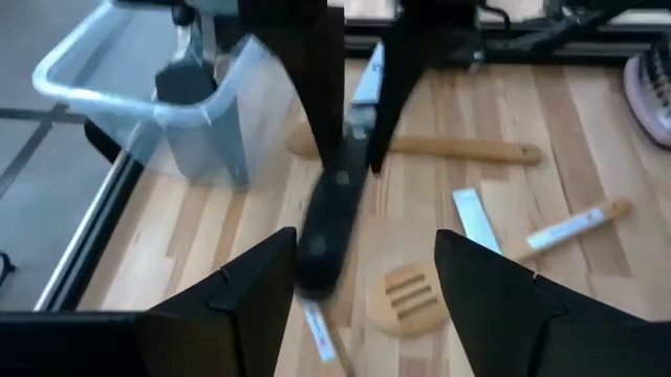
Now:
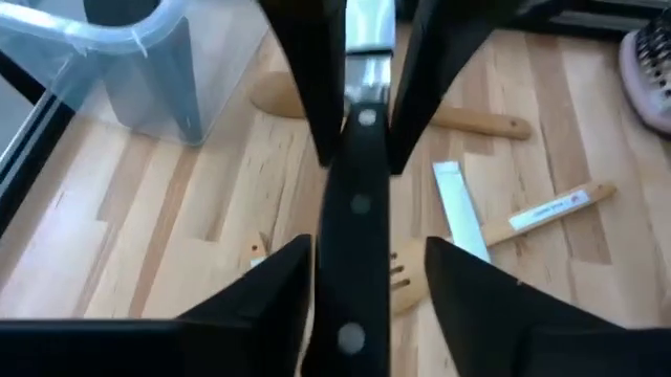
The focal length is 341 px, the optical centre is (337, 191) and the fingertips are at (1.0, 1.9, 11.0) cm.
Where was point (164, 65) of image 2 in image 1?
[220, 128]
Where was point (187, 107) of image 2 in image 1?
[236, 157]
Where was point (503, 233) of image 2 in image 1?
[522, 252]
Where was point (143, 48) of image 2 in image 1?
[208, 120]
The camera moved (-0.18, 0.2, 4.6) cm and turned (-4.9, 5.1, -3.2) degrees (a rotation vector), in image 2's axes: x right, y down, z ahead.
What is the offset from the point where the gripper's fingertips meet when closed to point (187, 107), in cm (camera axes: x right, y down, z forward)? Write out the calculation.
Same point in image 1: (236, 157)
Lens distortion: small, but the point shifts too little to triangulate reliably
Depth by eye ≈ 29.4 cm
Right of the camera ≈ -13.1 cm
Down from the camera ≈ -7.4 cm
From the fingertips = (right, down, depth) − fingertips = (-13.1, -7.4, 29.4) − (1.0, 1.9, 11.0) = (-14.1, -9.3, 18.4) cm
Between the fingers? no
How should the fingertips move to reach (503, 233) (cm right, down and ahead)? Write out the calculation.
Same point in image 1: (522, 252)
Lens distortion: small
With the camera's turn undone = (522, 252) rotated by (4.9, -5.1, 3.2) degrees = (480, 229)
Shift in x = 480 − 503 = -23 px
Pixels from centre = 480 − 337 = 143 px
Depth = (focal length × move right − pixels from centre × move ahead) / shift = (341 × (-0.18) − 143 × 4.6) / (-23) = (-61.38 − 657.8) / (-23) = -719.18 / (-23) = 31.3 cm
Right of the camera ≈ 15.4 cm
Down from the camera ≈ 3.8 cm
From the fingertips = (right, down, depth) − fingertips = (15.4, 3.8, 31.3) − (1.0, 1.9, 11.0) = (14.4, 1.9, 20.3) cm
Between the fingers? no
